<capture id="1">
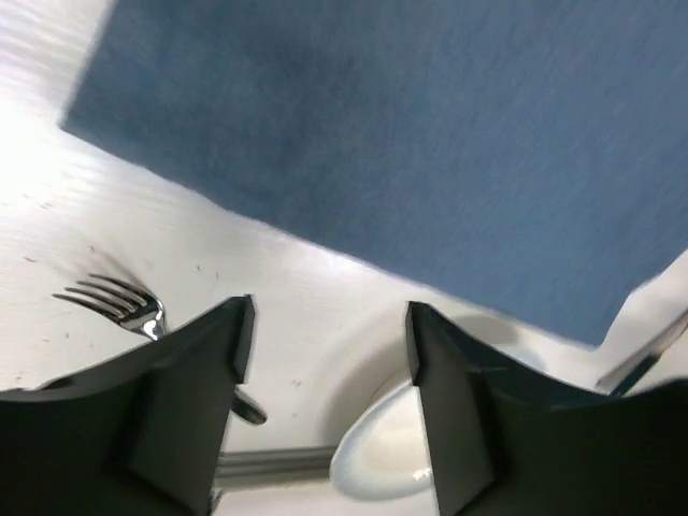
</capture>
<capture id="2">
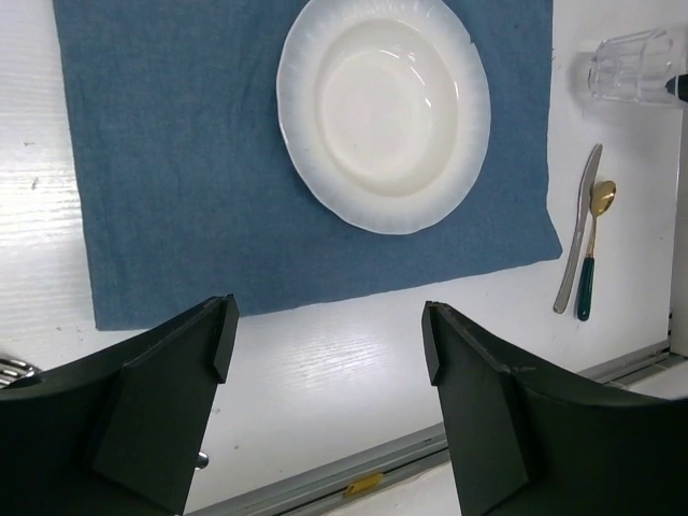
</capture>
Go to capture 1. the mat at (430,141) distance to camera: 23.4 cm.
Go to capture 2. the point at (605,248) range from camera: 57.4 cm.
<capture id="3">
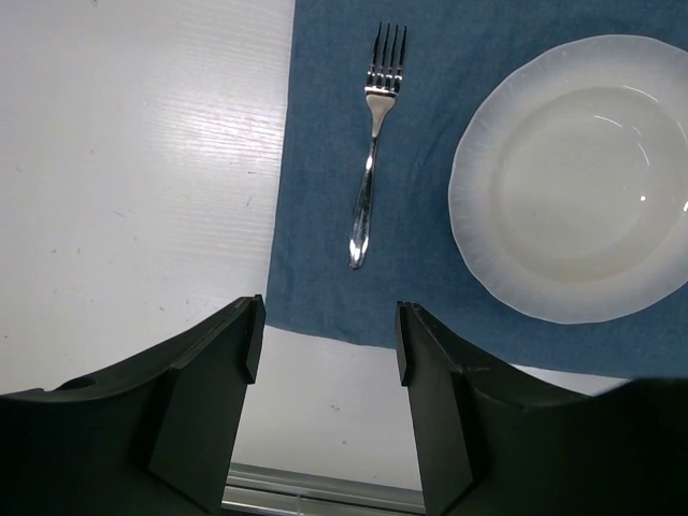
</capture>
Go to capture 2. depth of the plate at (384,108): 37.9 cm.
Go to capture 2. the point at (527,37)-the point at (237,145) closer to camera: The point at (237,145).
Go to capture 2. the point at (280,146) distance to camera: 34.4 cm.
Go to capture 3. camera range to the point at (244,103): 34.0 cm.
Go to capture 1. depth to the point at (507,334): 38.7 cm.
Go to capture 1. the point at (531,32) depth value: 21.7 cm.
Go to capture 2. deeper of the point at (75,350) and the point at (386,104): The point at (386,104).
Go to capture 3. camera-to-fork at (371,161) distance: 34.4 cm.
